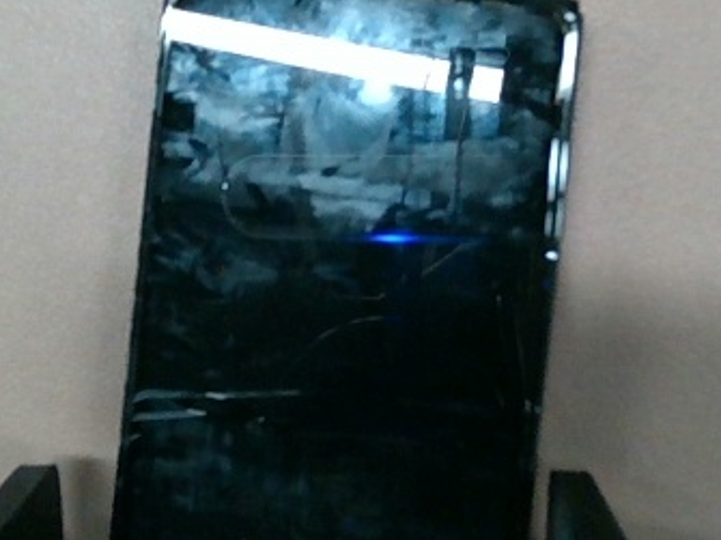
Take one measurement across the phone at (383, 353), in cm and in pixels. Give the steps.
Physical size ~ 7.1 cm
Edge pixels: (132, 329), (545, 370)
Size in the image = sqrt((545 - 132)**2 + (370 - 329)**2) = 415 px
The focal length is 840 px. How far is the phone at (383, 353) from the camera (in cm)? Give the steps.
Depth = focal length * physical size / size in the image = 840 * 7.1 / 415 = 14.4 cm
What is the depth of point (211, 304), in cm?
14.3
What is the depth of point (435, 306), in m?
0.140
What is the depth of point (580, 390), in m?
0.152
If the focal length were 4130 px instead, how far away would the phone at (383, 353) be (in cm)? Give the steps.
Depth = focal length * physical size / size in the image = 4130 * 7.1 / 415 = 70.7 cm
